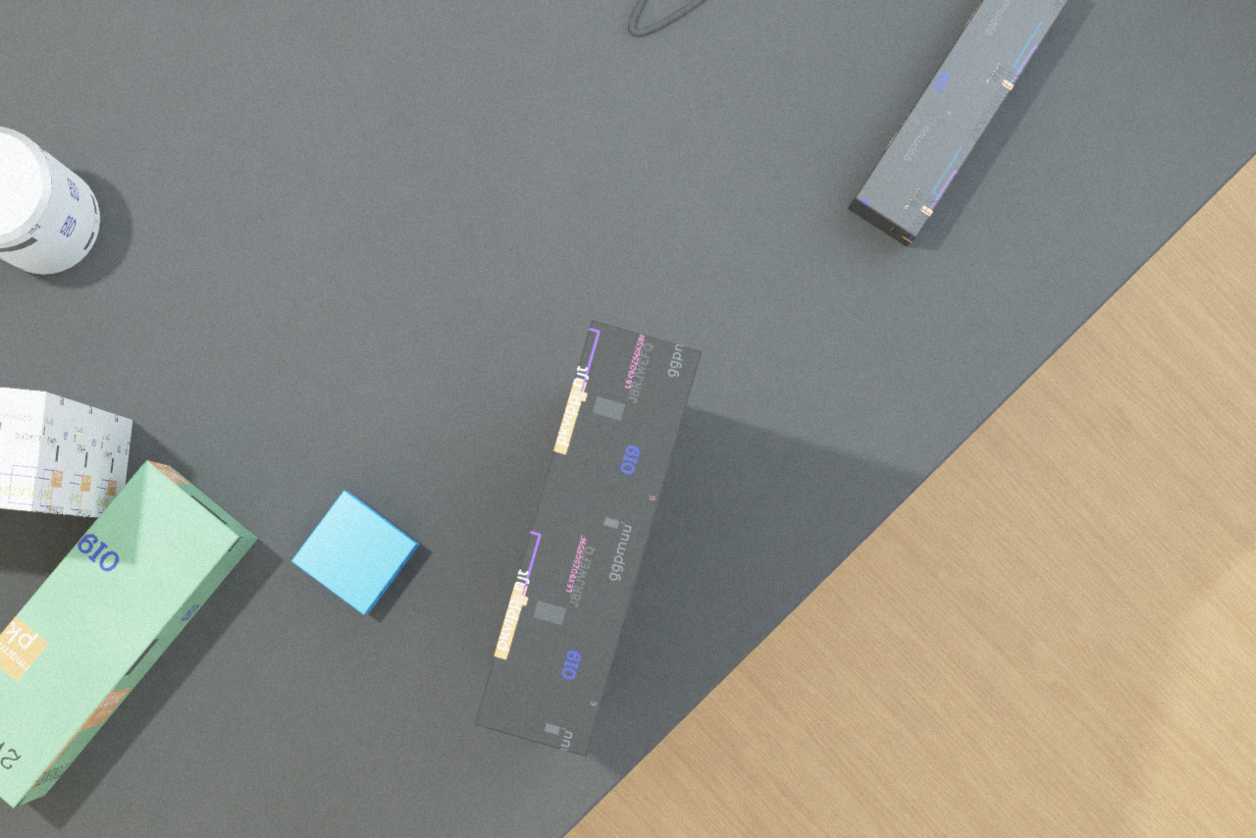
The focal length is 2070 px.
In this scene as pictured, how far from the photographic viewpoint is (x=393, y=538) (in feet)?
3.987

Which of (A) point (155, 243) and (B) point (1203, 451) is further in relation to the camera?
(B) point (1203, 451)

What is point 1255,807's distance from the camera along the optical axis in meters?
1.887

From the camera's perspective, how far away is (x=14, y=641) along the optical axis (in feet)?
3.820

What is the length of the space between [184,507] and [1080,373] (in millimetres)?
1003

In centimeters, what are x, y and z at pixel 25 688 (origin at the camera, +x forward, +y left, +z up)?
(116.3, 33.9, -15.2)

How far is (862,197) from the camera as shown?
4.018 ft

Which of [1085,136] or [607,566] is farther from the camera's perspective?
[1085,136]

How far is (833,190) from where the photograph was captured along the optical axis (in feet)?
4.141

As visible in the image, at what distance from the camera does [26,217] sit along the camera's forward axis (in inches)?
44.43

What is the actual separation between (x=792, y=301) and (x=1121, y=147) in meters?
0.224

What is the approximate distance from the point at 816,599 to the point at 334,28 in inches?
32.54

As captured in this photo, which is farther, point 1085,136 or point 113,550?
point 1085,136

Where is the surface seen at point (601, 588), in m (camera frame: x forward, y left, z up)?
(0.948, 0.012, -0.078)

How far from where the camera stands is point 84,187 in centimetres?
122.5

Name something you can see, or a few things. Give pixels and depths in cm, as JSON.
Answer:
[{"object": "block", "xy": [355, 552], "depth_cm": 121.4}]

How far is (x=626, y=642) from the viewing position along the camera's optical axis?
4.068ft

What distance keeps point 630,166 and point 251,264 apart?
0.238 meters
